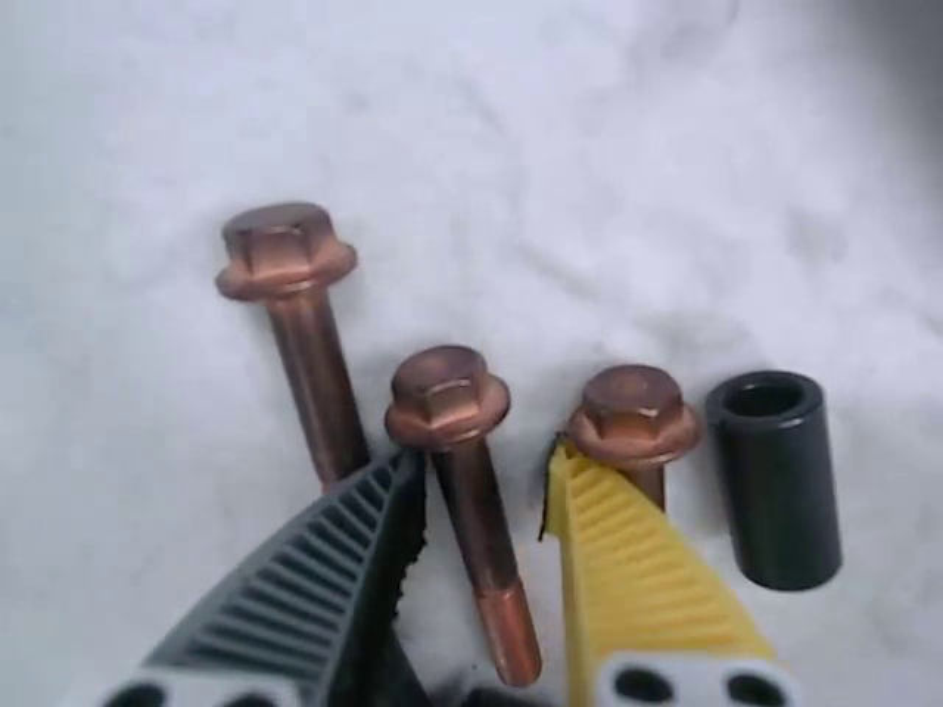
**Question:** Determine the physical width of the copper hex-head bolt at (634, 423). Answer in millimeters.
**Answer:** 18 millimeters

